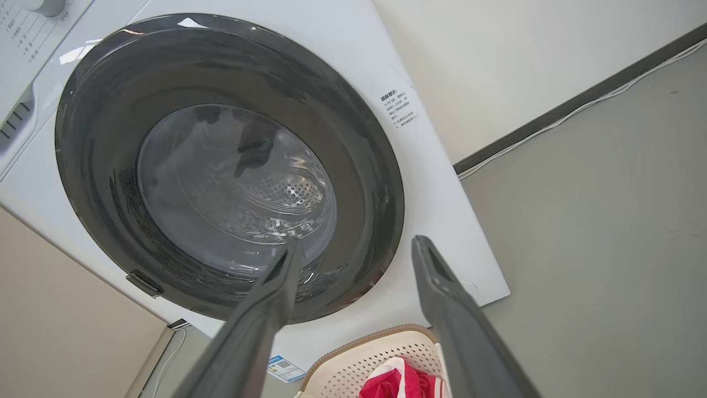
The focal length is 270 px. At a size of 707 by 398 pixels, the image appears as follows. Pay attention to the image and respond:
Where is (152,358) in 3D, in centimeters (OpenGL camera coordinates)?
(-90.1, -71.7, -116.0)

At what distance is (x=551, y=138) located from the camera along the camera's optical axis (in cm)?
78.1

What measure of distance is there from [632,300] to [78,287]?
1.606 m

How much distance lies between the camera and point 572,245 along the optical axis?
537 millimetres

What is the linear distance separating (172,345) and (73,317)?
43.5 centimetres

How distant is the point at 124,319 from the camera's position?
1.099m

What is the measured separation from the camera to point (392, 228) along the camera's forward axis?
392 mm

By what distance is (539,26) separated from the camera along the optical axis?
25.24 inches

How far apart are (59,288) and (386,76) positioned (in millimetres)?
1327

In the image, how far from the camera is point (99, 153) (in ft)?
1.117

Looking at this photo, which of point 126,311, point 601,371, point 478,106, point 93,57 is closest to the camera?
point 93,57

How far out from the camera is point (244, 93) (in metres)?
0.308

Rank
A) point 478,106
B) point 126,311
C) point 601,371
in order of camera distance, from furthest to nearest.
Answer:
point 126,311
point 478,106
point 601,371

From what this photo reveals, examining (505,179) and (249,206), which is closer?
(249,206)

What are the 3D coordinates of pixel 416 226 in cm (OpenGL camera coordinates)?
(10.3, -4.6, -43.8)

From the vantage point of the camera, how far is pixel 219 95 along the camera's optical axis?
0.311 m

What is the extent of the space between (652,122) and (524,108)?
28.7 centimetres

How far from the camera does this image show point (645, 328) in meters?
0.381

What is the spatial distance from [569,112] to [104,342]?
1821mm

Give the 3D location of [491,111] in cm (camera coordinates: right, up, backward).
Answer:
(38.6, 24.5, -74.5)

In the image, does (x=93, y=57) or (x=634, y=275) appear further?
(x=634, y=275)

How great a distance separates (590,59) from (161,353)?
195.2 cm

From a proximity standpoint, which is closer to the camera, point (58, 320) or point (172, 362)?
point (58, 320)
